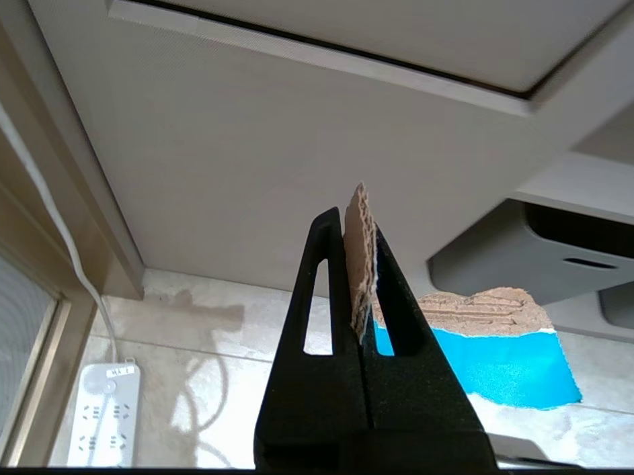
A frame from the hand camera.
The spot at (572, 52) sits 0.29 m from the camera.
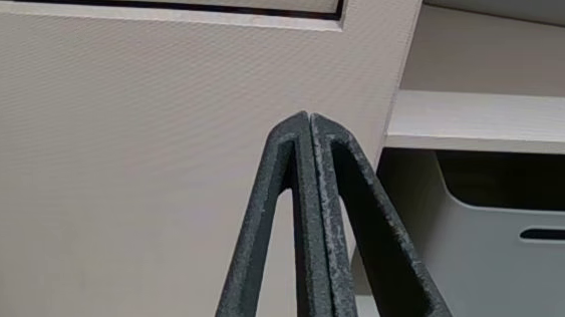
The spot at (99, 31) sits 0.49 m from the camera.
